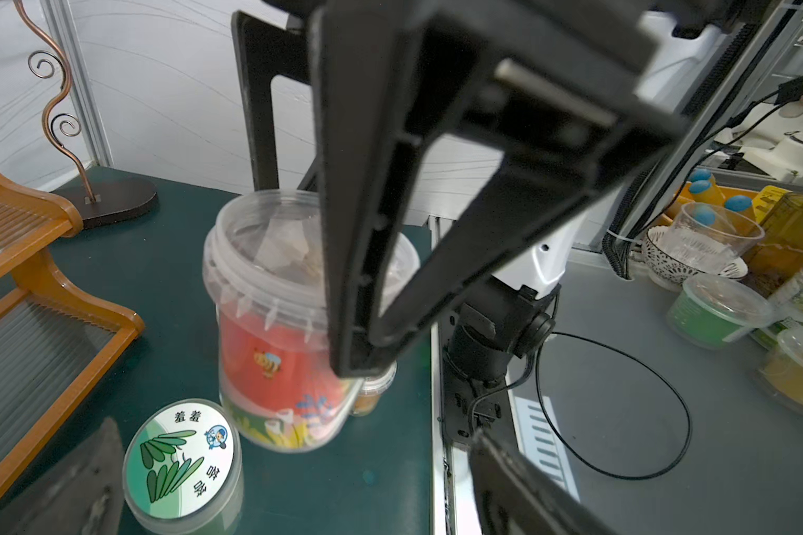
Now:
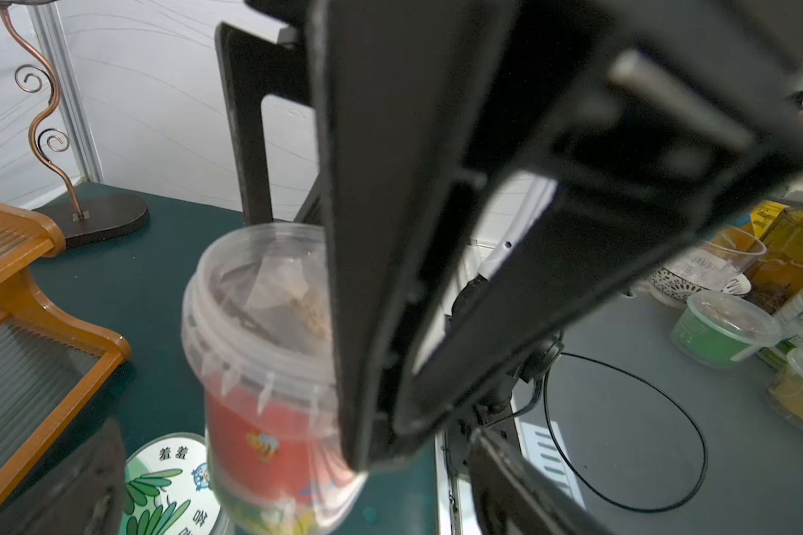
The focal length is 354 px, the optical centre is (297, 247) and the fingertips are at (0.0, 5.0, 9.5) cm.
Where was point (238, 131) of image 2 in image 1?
[250, 107]
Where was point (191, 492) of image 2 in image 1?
[204, 450]
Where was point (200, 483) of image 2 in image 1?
[212, 442]
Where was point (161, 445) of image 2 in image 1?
[176, 409]
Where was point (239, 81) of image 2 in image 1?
[253, 63]
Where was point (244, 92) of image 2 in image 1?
[256, 73]
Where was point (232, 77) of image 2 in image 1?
[246, 59]
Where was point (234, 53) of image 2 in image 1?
[249, 39]
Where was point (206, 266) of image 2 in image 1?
[222, 221]
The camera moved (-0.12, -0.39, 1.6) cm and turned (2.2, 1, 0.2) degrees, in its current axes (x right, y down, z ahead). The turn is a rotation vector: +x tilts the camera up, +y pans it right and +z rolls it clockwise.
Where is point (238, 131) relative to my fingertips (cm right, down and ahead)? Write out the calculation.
Same point in image 1: (250, 107)
Lens distortion: small
Corrected for the turn = (250, 107) rotated by (-2.2, -1, -0.2) degrees = (244, 122)
Parallax in y = 122 - 131 = -9 px, too small to triangulate
Depth by eye ≈ 11.0 cm
Right of the camera ≈ -1.8 cm
Down from the camera ≈ -3.4 cm
From the fingertips = (right, down, depth) - fingertips = (-1.8, -3.4, 11.0) - (0.0, 5.0, 9.5) = (-1.8, -8.4, 1.5) cm
Would closing now pinch that exact spot? no
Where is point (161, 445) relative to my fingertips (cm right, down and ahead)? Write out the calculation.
Same point in image 1: (176, 409)
Lens distortion: small, but non-square pixels can throw off triangulation
Depth by eye ≈ 25.9 cm
Right of the camera ≈ -10.0 cm
Down from the camera ≈ 13.5 cm
From the fingertips = (right, down, depth) - fingertips = (-10.0, 13.5, 25.9) - (0.0, 5.0, 9.5) = (-10.0, 8.5, 16.4) cm
Would closing now pinch that exact spot? no
